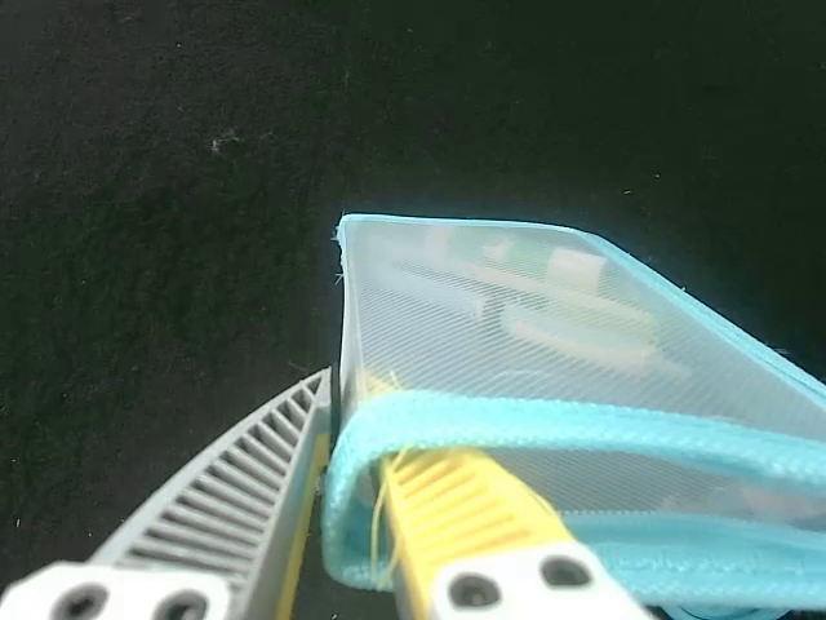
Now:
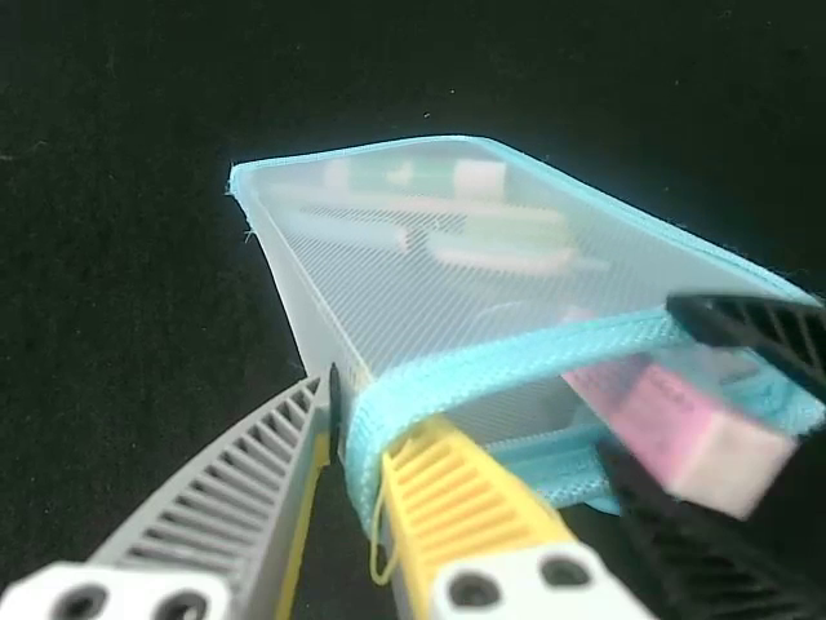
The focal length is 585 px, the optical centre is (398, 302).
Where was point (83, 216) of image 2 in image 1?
[291, 205]
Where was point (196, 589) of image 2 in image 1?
on the gripper
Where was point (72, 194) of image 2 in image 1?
[287, 183]
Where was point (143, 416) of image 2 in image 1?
hidden
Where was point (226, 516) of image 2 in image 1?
on the gripper
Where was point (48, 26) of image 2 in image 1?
[298, 27]
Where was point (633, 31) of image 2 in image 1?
out of view
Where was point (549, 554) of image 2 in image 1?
on the gripper
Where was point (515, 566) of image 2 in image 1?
on the gripper
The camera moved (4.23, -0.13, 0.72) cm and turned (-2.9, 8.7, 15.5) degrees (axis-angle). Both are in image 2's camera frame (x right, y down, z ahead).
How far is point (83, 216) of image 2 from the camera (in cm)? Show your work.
Same point in image 1: (291, 205)
Lens distortion: small
Without the rotation = (291, 205) rotated by (2.9, -8.7, -15.5) degrees = (168, 216)
Parallax in x = 168 - 83 = 85 px
Pixels from centre = 168 - 398 = -230 px
Depth = (focal length · move right - pixels from centre · move ahead) / parallax = (585 · 4.23 - (-230) · 0.72) / 85 = (2474.55 - (-165.6)) / 85 = 2640.15 / 85 = 31.1 cm
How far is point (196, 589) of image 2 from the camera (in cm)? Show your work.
Same point in image 1: it moves with the camera, so can't triangulate
Depth by eye ≈ 7.0 cm
